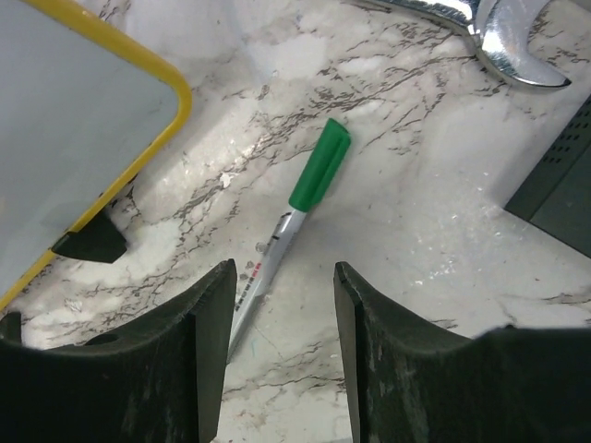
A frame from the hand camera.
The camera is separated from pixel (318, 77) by 15.7 cm.
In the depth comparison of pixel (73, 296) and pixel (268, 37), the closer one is pixel (268, 37).
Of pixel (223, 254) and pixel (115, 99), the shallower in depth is pixel (115, 99).
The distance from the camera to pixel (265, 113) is 16.4 cm.
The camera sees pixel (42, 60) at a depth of 10.1 cm.
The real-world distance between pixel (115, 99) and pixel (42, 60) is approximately 2.5 cm.
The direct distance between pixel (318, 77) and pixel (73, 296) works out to 18.1 cm.
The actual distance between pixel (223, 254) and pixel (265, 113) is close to 7.3 cm.
